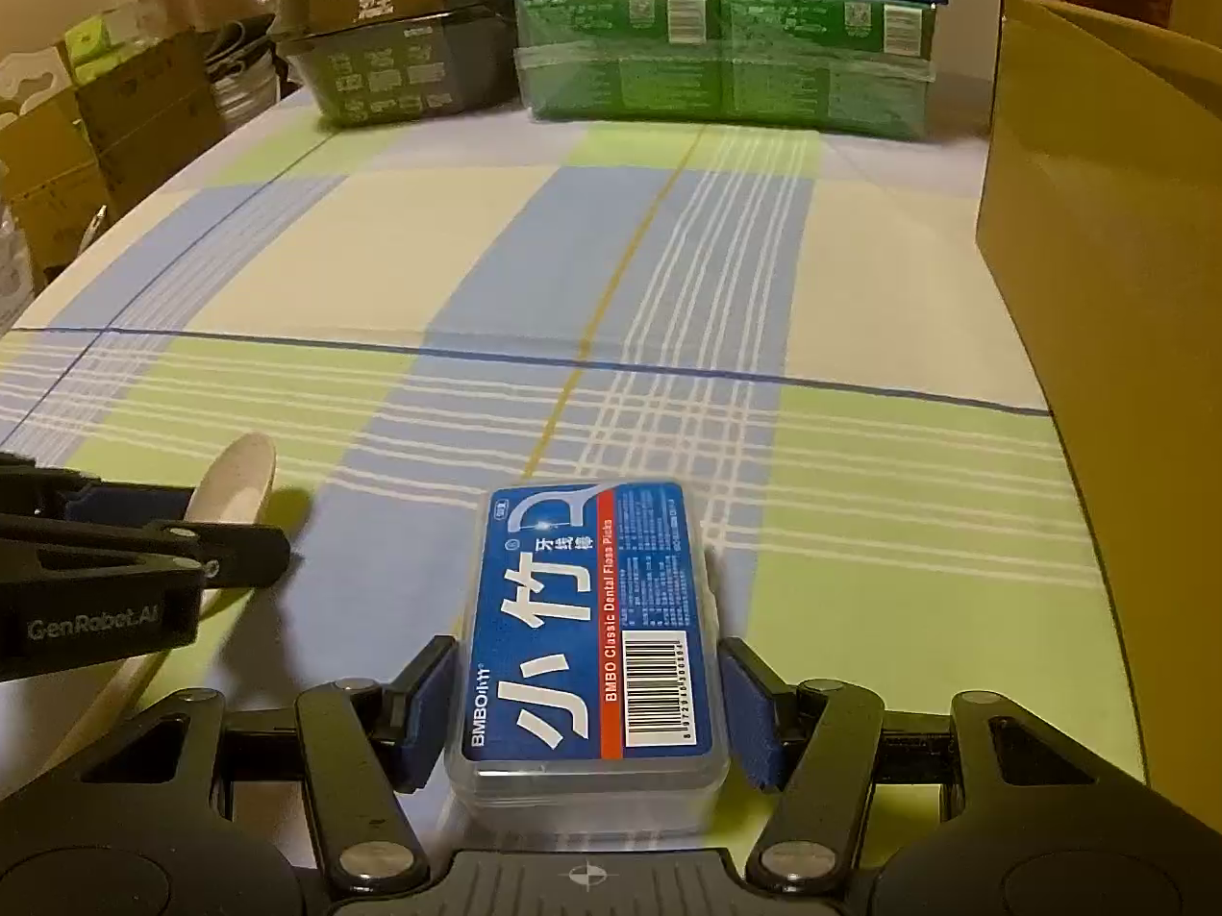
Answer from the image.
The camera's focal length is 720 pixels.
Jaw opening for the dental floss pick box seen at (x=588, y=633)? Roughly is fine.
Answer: 0.05 metres.
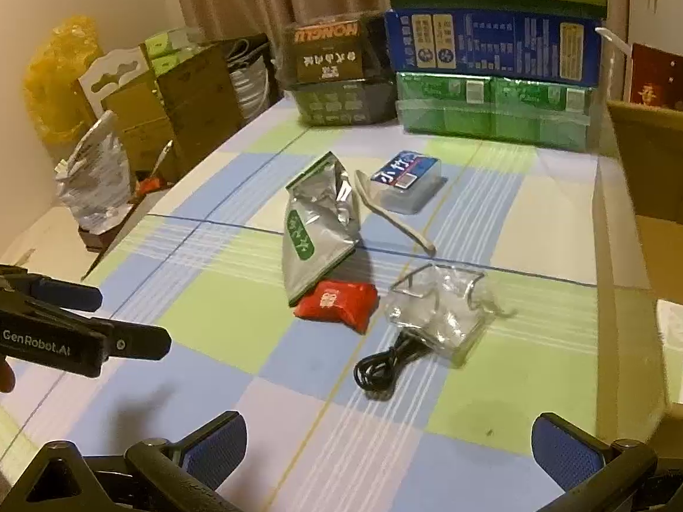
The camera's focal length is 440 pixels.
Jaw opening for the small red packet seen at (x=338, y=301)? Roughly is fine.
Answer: 0.04 metres.
